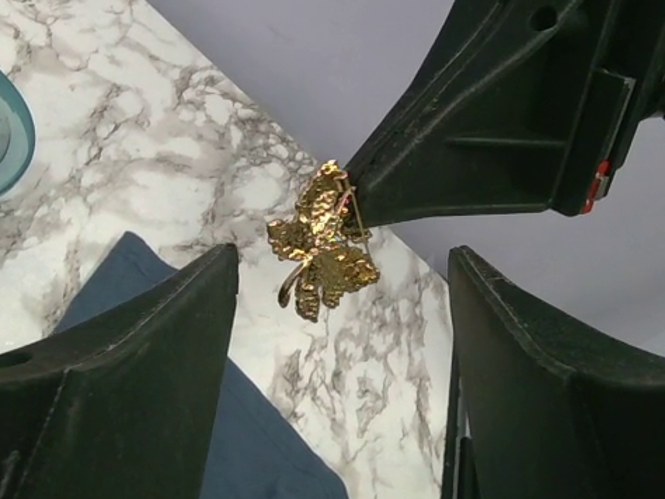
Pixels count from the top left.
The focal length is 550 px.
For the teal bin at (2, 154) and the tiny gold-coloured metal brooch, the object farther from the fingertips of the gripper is the teal bin.
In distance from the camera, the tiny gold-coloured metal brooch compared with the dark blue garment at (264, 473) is closer.
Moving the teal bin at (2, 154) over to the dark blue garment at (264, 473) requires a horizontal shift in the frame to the right.
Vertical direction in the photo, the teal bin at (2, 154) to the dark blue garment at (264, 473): down.
